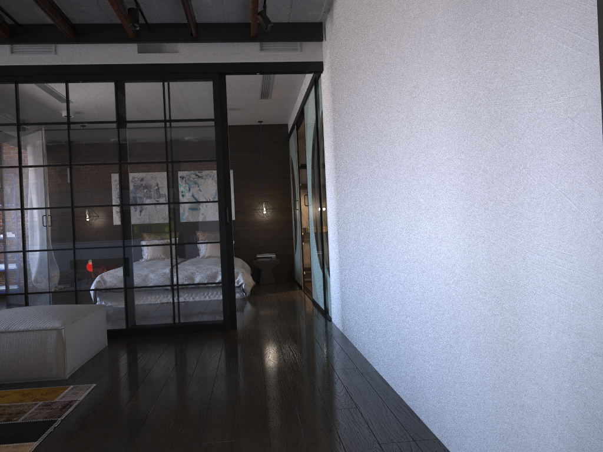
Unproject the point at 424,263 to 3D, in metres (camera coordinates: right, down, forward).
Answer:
(0.54, 0.15, 2.28)

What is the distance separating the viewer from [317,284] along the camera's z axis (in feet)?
19.4

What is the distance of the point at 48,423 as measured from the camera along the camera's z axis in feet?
8.42

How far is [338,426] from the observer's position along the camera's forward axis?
2389 mm

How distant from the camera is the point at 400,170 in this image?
2582 millimetres

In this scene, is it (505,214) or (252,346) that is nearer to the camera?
(505,214)

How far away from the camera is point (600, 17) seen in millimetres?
1108

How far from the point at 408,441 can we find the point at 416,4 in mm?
1853

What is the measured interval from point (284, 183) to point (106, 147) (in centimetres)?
463

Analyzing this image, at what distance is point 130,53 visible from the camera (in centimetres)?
468

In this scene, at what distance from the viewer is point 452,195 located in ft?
6.35

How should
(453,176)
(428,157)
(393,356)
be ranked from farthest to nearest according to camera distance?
1. (393,356)
2. (428,157)
3. (453,176)

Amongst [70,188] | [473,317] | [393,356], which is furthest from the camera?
[70,188]

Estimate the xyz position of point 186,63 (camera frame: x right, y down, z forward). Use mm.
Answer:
(-1044, -1502, 4737)

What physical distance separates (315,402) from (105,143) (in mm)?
3169

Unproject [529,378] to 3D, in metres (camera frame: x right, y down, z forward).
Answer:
(0.63, 0.41, 1.45)

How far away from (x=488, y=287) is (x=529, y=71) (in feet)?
2.21

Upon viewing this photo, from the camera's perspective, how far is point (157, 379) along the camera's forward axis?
10.8ft

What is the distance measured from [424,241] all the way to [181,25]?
3279mm

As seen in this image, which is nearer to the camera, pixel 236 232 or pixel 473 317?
pixel 473 317

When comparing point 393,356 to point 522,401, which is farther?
point 393,356

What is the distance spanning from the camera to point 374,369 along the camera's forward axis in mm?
3301

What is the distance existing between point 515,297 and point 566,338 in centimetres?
25
